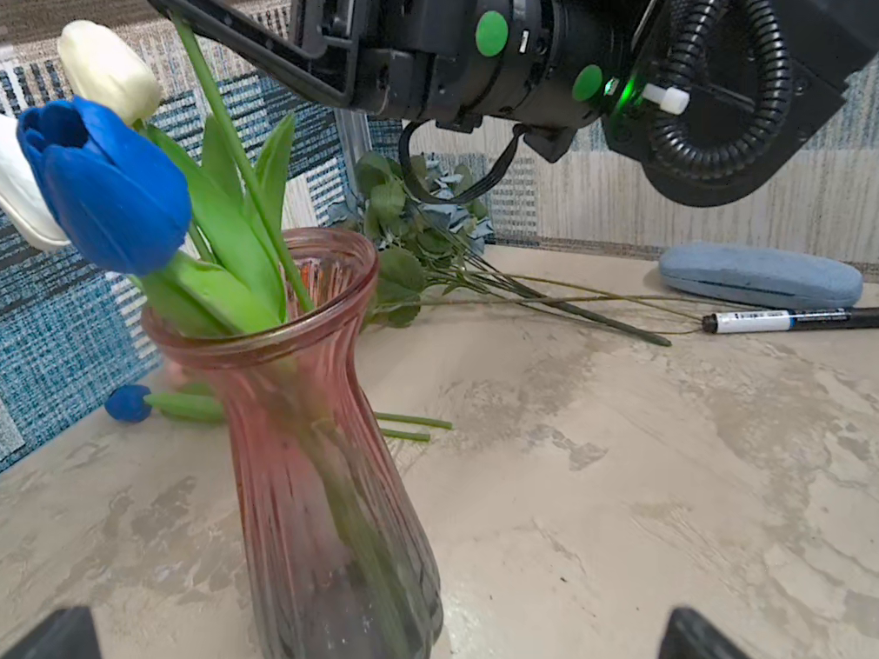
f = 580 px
- If the lens is focused on the marker at 876,314, should I tell the photographer to turn the focus farther or nearer to sharpen the blue tulip at 111,187? Answer in JSON.
- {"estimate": "nearer"}
- If the image centre were the origin and the x-axis pointed left, would the marker at 876,314's x value be positive or negative? Answer in JSON.
- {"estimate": "negative"}
- Would cropping away the left half of the photo leave the marker at 876,314 in it? Answer in JSON.
- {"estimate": "yes"}
- If a function returns true when its first argument is nearer the camera, does `check(the blue tulip at 111,187, the marker at 876,314)` return true? Answer in JSON.
- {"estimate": "yes"}
